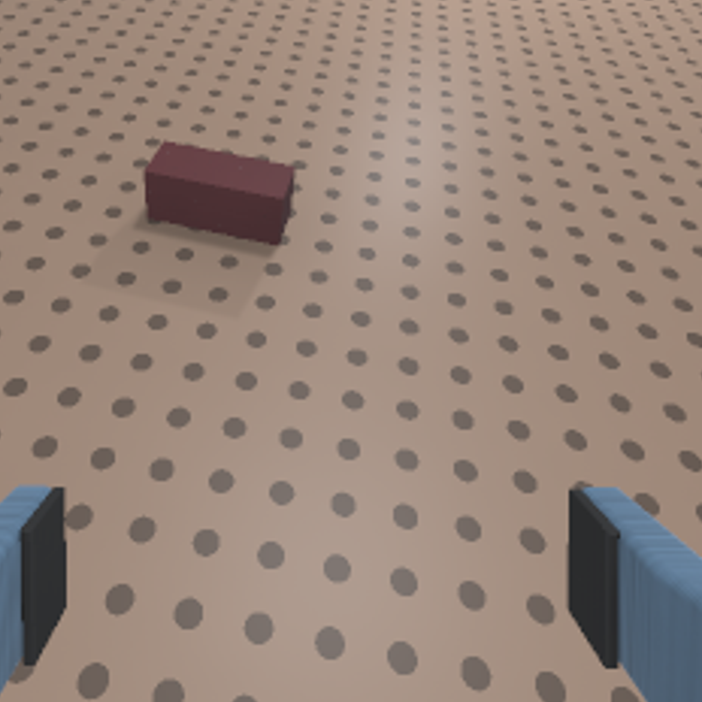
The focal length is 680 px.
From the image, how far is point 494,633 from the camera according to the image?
0.758 ft

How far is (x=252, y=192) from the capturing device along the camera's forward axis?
0.983ft

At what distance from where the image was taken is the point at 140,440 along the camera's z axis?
0.249 m

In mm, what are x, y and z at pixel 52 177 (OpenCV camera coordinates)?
(-155, -89, 330)

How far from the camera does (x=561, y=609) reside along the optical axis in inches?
9.41

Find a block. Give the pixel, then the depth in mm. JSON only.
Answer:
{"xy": [219, 192], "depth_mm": 302}

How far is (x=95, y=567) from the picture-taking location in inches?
8.72

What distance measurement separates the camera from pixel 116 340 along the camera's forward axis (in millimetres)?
274

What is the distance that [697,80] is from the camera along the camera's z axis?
19.44 inches

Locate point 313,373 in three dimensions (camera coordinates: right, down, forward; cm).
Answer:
(-1.6, 0.7, 27.9)

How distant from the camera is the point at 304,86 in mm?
420
